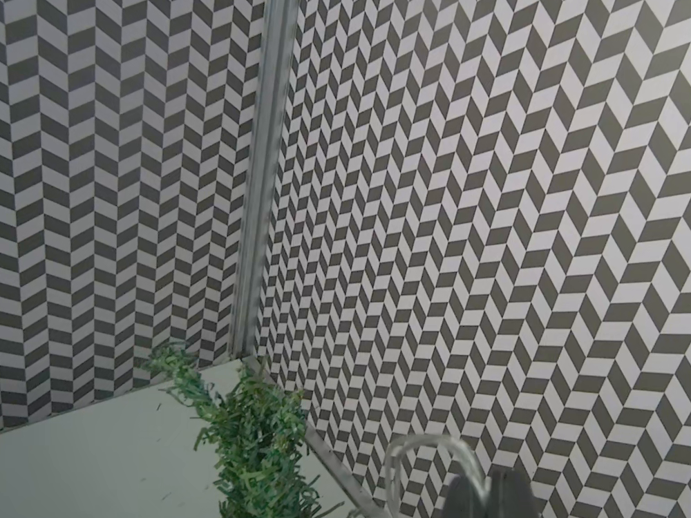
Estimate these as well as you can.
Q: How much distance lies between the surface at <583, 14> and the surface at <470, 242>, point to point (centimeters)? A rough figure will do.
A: About 23 centimetres.
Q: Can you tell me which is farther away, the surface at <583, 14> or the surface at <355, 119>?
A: The surface at <355, 119>.
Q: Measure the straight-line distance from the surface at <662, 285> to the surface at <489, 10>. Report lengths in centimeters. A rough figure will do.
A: About 30 centimetres.
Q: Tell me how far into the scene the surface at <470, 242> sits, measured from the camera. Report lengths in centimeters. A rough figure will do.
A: About 49 centimetres.
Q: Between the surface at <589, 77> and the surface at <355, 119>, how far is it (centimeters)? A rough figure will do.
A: About 32 centimetres.
